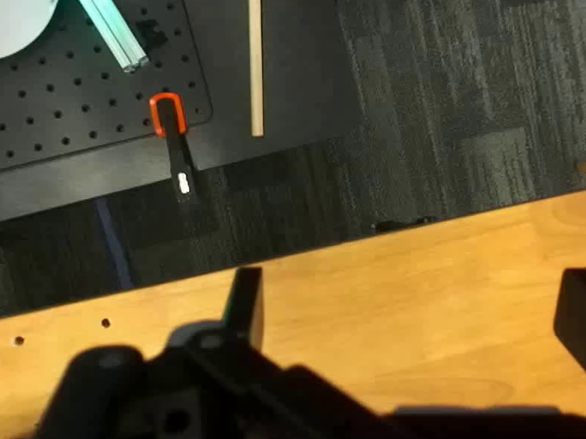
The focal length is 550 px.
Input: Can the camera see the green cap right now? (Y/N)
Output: N
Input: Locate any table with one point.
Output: (465, 280)
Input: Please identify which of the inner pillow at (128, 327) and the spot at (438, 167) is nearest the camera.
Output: No inner pillow in view
